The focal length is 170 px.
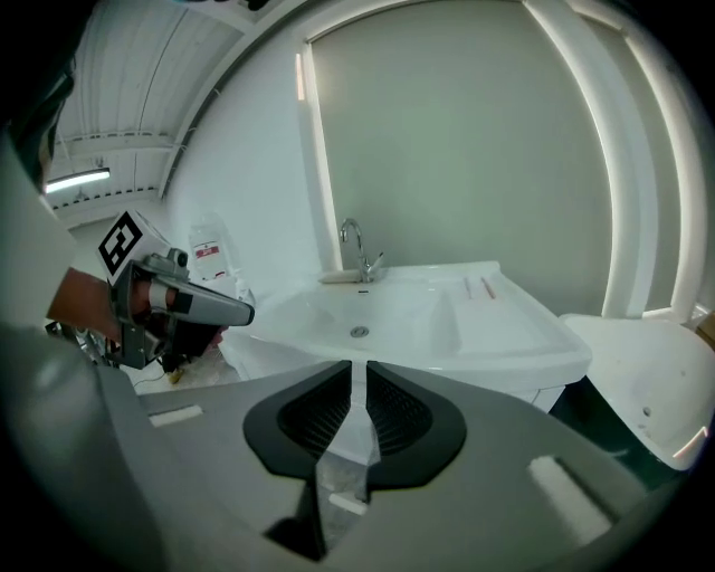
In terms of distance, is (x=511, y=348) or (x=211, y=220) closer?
(x=511, y=348)

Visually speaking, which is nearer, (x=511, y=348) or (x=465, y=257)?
(x=511, y=348)

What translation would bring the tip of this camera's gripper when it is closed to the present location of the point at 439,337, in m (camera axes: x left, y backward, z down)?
(-0.227, -0.317, 0.105)

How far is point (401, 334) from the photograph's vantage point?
0.539m

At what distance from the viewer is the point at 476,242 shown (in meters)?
0.652

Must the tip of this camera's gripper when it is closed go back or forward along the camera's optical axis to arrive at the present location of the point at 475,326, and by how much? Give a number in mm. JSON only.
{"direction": "forward", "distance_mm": 211}

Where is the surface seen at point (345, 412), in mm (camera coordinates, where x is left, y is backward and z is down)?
(9, -95, 88)

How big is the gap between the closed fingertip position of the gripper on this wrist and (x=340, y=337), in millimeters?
521

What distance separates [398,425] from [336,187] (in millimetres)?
975

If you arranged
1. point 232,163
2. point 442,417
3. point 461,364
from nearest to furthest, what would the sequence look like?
point 442,417
point 461,364
point 232,163

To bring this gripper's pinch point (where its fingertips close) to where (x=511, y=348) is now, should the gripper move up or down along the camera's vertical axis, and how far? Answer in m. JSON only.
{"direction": "down", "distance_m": 0.064}

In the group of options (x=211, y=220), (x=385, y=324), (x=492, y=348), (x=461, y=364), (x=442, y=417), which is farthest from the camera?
(x=211, y=220)

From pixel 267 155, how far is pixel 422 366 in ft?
3.880

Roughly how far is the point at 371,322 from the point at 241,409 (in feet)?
2.008

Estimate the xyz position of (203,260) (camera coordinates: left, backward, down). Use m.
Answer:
(1.236, -1.061, -0.155)

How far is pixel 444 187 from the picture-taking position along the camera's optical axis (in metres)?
0.638

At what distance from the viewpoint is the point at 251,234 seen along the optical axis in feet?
3.284

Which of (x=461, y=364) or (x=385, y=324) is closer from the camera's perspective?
(x=461, y=364)

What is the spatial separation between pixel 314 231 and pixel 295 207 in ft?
0.571

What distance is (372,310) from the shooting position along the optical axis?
0.644m

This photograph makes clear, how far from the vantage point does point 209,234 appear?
3.552 feet

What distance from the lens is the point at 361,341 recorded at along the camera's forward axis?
1.835 ft

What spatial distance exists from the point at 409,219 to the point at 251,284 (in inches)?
46.53

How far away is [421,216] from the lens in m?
0.716

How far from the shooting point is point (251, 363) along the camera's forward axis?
48.5cm

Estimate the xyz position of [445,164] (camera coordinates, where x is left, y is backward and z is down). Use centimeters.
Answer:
(-37.4, -60.5, -50.4)

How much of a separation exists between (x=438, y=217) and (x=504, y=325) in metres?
0.553
